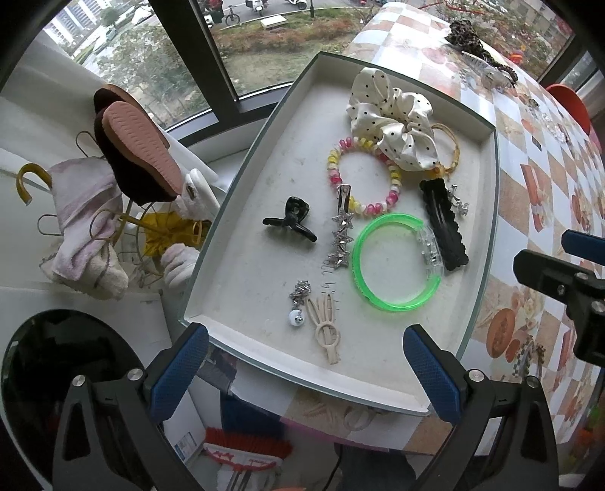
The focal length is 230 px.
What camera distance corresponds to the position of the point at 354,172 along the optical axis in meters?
0.189

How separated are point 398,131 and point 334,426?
0.257 meters

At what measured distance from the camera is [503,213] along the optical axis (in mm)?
184

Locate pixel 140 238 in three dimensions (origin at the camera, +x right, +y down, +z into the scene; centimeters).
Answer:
(-59.6, -7.2, 69.1)

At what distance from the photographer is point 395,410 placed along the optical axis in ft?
0.454

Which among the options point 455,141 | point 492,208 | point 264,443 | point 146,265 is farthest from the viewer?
point 146,265

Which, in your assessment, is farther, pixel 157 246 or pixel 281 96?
pixel 157 246

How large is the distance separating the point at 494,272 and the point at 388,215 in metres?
0.135

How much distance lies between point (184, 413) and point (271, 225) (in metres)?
0.854

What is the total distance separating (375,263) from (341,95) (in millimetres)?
179

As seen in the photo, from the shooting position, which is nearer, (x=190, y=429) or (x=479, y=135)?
(x=479, y=135)

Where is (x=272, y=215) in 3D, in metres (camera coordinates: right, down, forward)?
(-0.027, -0.036, 0.190)

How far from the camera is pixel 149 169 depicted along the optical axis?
299mm

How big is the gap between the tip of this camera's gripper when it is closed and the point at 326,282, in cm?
5.5

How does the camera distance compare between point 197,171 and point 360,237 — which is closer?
point 360,237

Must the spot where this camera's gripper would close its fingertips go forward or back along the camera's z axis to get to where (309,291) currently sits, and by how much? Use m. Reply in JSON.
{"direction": "forward", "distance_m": 0.050}

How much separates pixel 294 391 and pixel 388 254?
139 millimetres

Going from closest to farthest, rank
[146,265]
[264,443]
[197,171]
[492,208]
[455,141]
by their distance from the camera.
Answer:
[492,208] < [455,141] < [197,171] < [264,443] < [146,265]

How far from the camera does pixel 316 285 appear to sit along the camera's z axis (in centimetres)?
18.1

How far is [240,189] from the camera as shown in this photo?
17.4cm

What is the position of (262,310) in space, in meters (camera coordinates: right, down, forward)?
(-0.034, 0.042, 0.182)

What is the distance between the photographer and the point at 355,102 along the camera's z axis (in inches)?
6.93

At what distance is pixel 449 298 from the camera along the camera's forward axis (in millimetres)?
175

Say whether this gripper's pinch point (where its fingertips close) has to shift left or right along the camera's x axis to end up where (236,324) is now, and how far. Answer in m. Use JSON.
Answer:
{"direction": "left", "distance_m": 0.057}

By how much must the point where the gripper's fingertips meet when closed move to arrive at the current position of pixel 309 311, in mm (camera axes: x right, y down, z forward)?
(4, 7, 49)

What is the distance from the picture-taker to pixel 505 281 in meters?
0.175

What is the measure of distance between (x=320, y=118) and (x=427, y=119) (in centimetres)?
10.2
